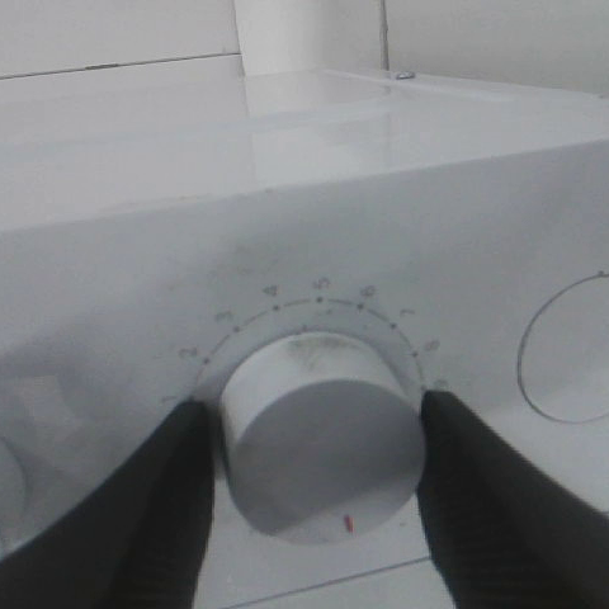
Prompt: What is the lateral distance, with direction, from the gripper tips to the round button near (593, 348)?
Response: 0.063 meters to the right or so.

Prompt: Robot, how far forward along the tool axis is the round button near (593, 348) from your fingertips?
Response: 0.019 meters from the fingertips.

